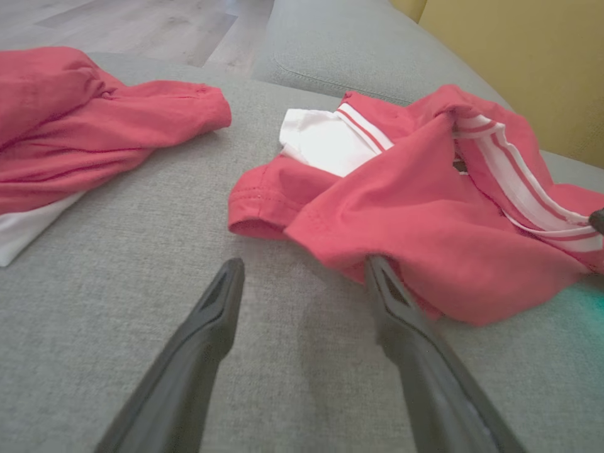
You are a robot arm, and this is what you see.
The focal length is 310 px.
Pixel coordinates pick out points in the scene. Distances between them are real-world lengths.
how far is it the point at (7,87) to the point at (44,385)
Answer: ~14.0 centimeters
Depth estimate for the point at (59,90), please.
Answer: ~16.5 centimeters
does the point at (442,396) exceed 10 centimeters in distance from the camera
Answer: nope
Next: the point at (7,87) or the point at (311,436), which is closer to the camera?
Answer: the point at (311,436)
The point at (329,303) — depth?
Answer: ~15.6 centimeters
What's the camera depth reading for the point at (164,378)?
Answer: ~6.2 centimeters
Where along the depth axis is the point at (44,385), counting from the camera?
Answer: ~10.9 centimeters
